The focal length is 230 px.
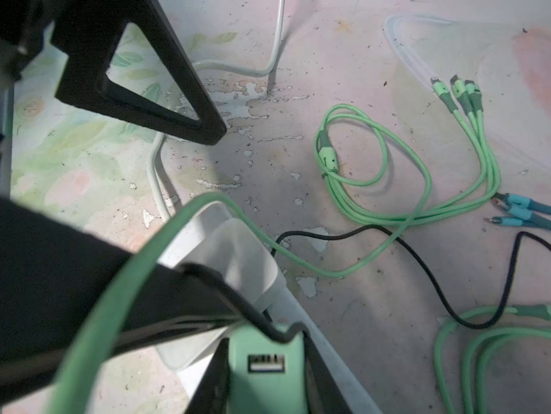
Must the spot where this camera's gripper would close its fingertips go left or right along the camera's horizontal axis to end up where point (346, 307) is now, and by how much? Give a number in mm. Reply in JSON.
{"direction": "right", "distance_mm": 56}

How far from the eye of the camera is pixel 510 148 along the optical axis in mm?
210

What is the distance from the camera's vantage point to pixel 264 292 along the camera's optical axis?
0.277 ft

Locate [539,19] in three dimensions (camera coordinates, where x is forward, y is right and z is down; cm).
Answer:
(26.6, 27.2, -18.2)

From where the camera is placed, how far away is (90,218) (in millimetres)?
194

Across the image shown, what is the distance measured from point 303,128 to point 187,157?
0.365 ft

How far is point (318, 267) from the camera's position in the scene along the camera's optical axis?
0.579ft

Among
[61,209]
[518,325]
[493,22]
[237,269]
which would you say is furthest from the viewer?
[493,22]

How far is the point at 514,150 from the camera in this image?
0.686 feet

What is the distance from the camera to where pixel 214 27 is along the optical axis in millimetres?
280

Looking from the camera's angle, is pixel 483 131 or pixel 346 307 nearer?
pixel 346 307

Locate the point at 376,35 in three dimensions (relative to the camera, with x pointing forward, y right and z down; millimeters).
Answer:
(265, 108, -172)

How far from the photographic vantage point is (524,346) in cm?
15.6

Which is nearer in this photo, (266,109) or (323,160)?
(323,160)

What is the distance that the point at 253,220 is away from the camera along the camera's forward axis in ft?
0.63

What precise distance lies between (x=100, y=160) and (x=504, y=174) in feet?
1.17

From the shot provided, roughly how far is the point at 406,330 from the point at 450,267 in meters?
0.06

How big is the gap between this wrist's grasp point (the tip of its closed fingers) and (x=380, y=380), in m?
0.11

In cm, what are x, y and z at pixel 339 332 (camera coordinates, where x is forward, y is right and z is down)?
(16.0, 4.3, 8.0)

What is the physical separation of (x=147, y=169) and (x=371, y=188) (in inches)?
7.83

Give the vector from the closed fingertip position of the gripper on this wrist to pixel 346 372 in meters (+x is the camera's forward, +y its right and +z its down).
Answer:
(0.033, 0.044, 0.030)

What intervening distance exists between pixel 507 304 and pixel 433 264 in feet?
0.16

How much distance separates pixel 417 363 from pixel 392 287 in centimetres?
4.5

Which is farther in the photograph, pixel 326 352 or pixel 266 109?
pixel 266 109

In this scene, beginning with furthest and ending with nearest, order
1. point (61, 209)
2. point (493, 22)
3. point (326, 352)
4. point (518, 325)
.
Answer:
point (493, 22), point (61, 209), point (518, 325), point (326, 352)

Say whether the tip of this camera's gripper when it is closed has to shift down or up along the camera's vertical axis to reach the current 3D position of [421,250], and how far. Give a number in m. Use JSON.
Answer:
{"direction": "up", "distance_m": 0.024}

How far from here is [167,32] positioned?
8.3cm
